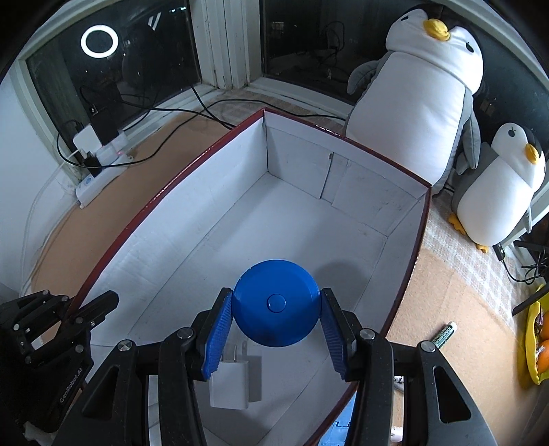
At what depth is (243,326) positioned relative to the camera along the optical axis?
10.8 centimetres

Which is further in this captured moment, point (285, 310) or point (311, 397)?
point (311, 397)

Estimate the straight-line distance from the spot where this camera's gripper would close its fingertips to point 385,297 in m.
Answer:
0.083

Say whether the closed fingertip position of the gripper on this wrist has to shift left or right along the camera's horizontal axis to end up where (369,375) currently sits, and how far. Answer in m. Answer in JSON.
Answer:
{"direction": "right", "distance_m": 0.029}

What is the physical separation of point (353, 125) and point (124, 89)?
460 mm

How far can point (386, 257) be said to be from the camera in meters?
0.202

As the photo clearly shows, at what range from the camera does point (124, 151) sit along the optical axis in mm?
305

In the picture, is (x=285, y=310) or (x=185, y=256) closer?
(x=285, y=310)

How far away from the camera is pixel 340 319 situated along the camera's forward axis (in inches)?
3.39

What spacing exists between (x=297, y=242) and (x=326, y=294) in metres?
0.136

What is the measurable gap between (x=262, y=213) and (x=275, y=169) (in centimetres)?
6.5

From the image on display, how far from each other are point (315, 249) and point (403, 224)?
0.102 m

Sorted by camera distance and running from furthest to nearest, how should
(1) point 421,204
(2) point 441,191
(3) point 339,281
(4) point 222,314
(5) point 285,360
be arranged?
1. (2) point 441,191
2. (3) point 339,281
3. (5) point 285,360
4. (1) point 421,204
5. (4) point 222,314

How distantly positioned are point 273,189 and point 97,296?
0.236 metres

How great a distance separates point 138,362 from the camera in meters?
0.059

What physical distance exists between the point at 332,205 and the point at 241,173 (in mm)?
120

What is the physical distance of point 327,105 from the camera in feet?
1.207

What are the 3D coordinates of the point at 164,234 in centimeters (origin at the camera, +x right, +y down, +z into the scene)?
(-10.1, -0.4, 17.5)

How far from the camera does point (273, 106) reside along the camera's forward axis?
0.378 m

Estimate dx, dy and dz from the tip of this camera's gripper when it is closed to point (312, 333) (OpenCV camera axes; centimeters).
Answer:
(3.6, 5.8, 6.4)

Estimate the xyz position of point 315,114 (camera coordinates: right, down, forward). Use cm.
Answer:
(8.1, -25.0, 36.9)

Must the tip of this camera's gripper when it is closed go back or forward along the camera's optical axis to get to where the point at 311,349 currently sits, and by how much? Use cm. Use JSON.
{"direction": "forward", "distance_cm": 5.7}

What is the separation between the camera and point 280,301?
0.108 metres

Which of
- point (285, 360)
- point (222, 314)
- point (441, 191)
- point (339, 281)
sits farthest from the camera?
point (441, 191)

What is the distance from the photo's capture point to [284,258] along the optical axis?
231 millimetres

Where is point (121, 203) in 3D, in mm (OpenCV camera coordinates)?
(-244, -55, 271)

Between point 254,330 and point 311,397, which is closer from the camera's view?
point 254,330
